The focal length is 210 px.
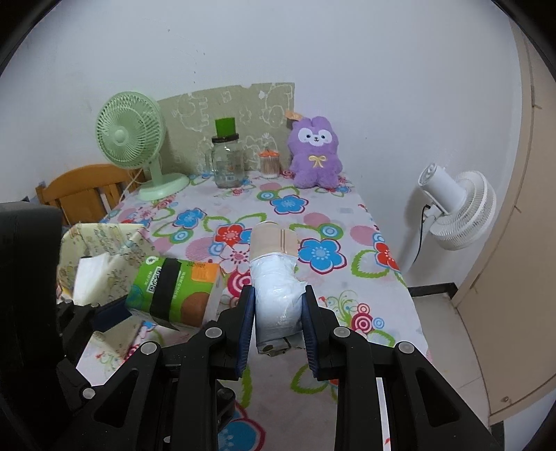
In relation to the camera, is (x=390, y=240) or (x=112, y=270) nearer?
(x=112, y=270)

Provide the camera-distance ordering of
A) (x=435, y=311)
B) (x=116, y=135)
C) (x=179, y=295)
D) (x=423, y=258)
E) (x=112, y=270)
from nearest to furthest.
(x=179, y=295) < (x=112, y=270) < (x=116, y=135) < (x=423, y=258) < (x=435, y=311)

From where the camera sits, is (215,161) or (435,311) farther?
(435,311)

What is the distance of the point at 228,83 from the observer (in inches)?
19.93

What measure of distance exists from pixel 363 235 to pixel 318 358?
0.340 m

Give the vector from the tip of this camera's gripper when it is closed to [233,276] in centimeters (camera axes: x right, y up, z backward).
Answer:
(-6.3, -2.0, -17.4)

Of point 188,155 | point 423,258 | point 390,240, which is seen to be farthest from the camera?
point 423,258

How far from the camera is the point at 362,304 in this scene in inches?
9.94

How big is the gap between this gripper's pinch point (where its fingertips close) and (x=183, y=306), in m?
0.066

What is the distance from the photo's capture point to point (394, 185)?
2.188ft

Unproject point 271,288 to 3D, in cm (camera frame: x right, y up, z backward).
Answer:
(-0.2, -2.8, -11.6)

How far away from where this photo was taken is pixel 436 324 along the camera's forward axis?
35.17 inches

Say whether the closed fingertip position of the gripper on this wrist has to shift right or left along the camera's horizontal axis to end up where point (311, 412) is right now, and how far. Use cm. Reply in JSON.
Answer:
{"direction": "right", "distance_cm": 3.3}

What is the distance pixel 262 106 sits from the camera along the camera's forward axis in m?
0.550

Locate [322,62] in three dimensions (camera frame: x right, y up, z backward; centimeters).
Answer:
(13.3, 50.6, -45.4)

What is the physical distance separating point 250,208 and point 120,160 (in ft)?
1.246

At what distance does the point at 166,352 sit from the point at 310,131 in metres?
0.578

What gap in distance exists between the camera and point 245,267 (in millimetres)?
317

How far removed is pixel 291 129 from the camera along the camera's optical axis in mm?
590

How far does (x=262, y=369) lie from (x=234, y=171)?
0.473 m

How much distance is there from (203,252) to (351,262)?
240 millimetres

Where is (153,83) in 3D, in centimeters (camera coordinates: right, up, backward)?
(-40.3, 50.9, -48.1)

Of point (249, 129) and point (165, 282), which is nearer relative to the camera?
point (165, 282)

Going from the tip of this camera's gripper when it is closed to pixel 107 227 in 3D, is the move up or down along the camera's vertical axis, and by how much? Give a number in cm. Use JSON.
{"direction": "up", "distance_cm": 5.1}

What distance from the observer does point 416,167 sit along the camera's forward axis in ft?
2.026

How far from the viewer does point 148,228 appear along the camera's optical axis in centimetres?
41.7

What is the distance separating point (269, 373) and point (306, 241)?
227 millimetres
